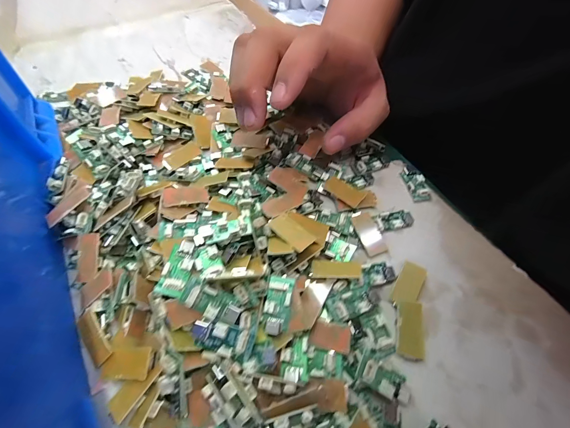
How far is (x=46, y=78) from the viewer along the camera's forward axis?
31.8cm

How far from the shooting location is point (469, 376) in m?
0.16

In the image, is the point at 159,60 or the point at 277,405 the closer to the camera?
the point at 277,405

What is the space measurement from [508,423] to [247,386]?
0.13m

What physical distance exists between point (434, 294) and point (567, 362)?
7.4 cm

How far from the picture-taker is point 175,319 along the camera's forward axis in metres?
0.15

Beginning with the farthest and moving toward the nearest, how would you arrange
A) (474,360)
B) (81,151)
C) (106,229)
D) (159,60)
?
(159,60)
(81,151)
(106,229)
(474,360)

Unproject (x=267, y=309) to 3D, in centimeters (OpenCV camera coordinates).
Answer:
(-1.0, 5.3, 16.0)

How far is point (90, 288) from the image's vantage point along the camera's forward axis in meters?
0.17

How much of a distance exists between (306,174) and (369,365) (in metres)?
0.14

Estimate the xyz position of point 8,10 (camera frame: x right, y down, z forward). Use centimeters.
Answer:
(-40.8, -29.9, 42.3)

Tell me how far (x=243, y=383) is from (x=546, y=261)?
8.20 inches

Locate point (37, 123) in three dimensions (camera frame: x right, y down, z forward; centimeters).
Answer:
(-21.0, -7.7, 24.3)

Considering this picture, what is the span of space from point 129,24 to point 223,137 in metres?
0.29

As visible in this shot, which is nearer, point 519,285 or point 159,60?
point 519,285

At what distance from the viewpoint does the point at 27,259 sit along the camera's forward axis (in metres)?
0.17

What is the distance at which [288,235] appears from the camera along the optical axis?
7.12 inches

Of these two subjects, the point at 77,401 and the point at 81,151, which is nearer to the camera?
the point at 77,401

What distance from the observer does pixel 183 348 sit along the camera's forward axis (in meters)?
0.14

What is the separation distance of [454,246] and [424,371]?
8.6 cm

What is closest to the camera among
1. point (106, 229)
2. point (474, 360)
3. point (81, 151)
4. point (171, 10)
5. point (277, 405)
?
point (277, 405)

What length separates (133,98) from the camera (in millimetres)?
268

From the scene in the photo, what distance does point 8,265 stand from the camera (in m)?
0.16
